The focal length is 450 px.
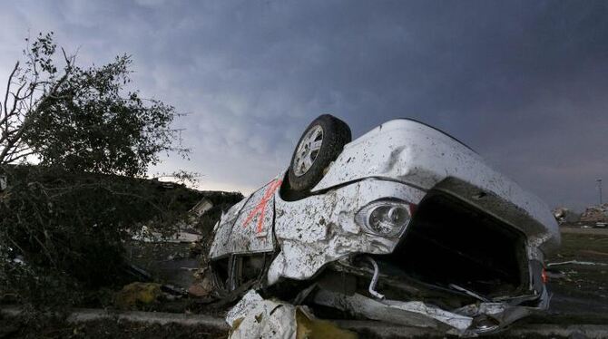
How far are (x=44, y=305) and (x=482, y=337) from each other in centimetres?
368

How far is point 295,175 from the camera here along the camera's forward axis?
334 centimetres

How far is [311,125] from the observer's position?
138 inches

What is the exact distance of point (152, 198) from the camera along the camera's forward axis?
17.4 ft

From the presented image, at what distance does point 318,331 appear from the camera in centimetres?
254

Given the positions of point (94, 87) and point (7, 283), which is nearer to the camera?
point (7, 283)

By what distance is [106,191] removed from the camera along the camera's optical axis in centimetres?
500

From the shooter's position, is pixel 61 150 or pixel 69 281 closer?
pixel 69 281

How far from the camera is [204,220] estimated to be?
6418mm

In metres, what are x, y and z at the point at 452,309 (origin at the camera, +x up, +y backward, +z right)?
(-0.83, -2.64, 0.87)

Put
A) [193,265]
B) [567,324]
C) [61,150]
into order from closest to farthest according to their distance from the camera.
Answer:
1. [567,324]
2. [61,150]
3. [193,265]

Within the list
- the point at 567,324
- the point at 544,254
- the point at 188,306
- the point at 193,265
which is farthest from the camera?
the point at 193,265

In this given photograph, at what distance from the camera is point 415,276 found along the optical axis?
3.03 meters

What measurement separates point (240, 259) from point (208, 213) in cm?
399

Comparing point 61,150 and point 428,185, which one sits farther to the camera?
point 61,150

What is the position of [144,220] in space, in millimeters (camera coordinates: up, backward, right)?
(-620, -5422, -1927)

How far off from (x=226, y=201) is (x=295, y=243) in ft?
32.8

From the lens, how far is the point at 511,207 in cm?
280

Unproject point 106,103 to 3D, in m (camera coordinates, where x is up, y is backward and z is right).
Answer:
(0.91, -6.18, -2.72)

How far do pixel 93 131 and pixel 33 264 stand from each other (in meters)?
2.12

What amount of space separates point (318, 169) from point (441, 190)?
824 mm

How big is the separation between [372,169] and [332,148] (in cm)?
56

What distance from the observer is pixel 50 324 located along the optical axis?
3.91m
